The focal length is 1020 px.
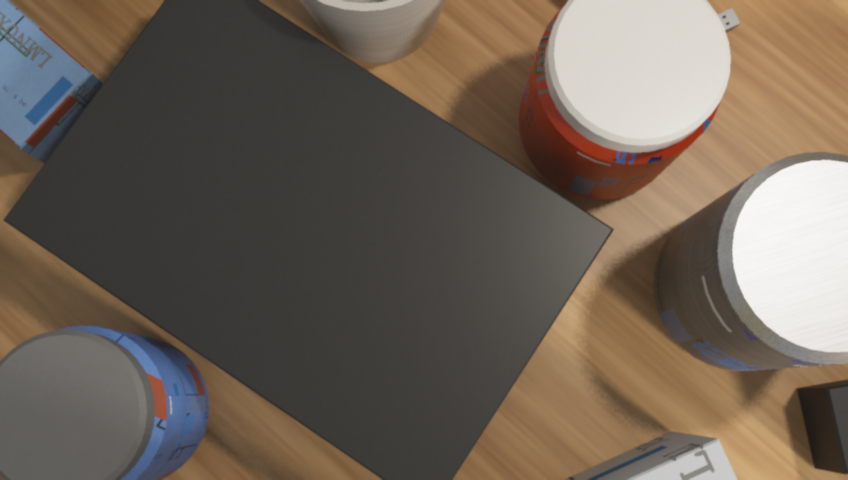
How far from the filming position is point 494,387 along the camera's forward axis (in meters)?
0.386

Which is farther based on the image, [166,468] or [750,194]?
[166,468]

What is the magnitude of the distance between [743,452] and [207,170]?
0.259 metres

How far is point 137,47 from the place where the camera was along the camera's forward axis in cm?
40.7

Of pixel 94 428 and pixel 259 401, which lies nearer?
pixel 94 428

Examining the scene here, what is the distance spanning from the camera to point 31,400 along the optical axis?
354 mm

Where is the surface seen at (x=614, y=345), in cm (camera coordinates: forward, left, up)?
(45.4, -8.5, -4.7)

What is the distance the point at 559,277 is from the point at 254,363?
0.121m

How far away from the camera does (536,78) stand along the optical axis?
392mm

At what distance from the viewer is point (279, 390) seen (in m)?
0.386

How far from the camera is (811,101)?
1.543 ft

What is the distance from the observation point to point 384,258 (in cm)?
39.4

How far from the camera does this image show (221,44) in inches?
16.01

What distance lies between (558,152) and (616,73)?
0.162 ft

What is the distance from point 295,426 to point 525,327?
12.2 centimetres

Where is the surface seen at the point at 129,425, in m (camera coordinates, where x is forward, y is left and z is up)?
(0.353, 0.101, -0.064)

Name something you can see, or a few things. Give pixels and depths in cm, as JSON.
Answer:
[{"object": "jar", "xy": [98, 407], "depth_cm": 35.4}]

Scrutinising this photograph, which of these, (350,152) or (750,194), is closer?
(750,194)
